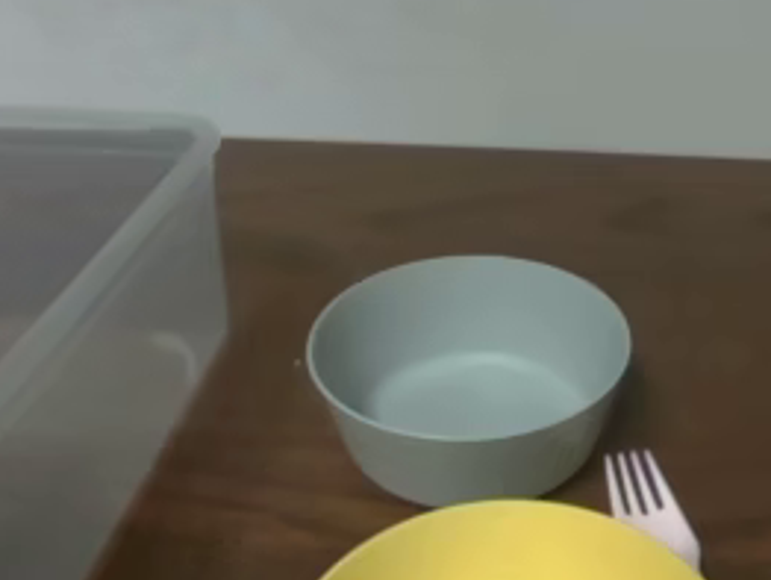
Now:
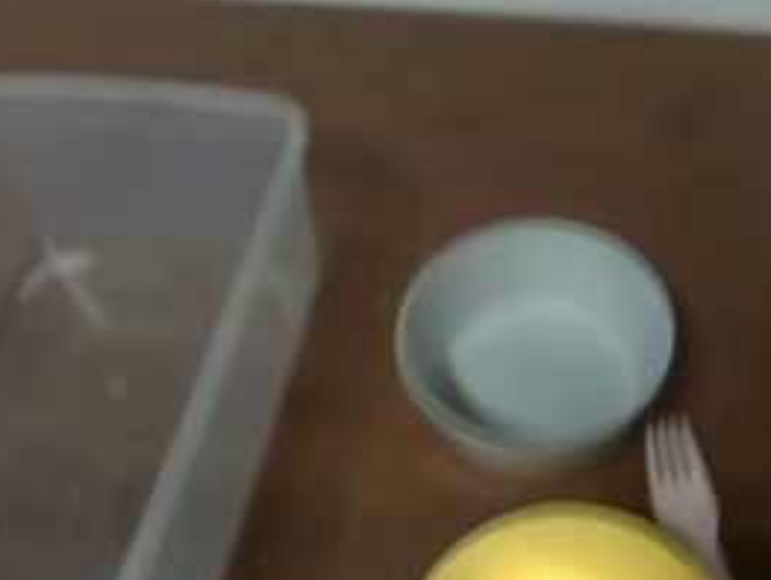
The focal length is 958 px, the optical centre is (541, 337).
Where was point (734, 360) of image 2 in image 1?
[701, 409]
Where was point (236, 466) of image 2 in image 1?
[92, 487]
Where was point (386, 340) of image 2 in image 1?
[298, 396]
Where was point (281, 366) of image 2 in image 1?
[167, 408]
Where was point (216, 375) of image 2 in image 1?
[73, 297]
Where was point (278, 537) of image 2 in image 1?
out of view
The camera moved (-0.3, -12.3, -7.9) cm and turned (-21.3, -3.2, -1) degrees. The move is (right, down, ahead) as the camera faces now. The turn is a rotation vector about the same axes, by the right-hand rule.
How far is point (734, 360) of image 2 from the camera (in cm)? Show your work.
Match in image 1: (701, 409)
Lens distortion: small
Without the rotation = (701, 409) rotated by (21.3, 3.2, 1) degrees = (767, 46)
Disparity in y = 46 - 360 = -314 px
Pixels from centre = 46 - 337 = -291 px
Depth = (focal length * move down - pixels from centre * move ahead) / disparity = (958 * (-12.3) - (-291) * (-7.9)) / (-314) = (-11783.4 - 2298.9) / (-314) = -14082.3 / (-314) = 44.8 cm
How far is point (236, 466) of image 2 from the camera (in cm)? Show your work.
Match in image 1: (92, 487)
Lens distortion: small
Without the rotation = (92, 487) rotated by (21.3, 3.2, 1) degrees = (151, 120)
Disparity in y = 120 - 466 = -346 px
Pixels from centre = 120 - 337 = -217 px
Depth = (focal length * move down - pixels from centre * move ahead) / disparity = (958 * (-12.3) - (-217) * (-7.9)) / (-346) = (-11783.4 - 1714.3) / (-346) = -13497.7 / (-346) = 39.0 cm
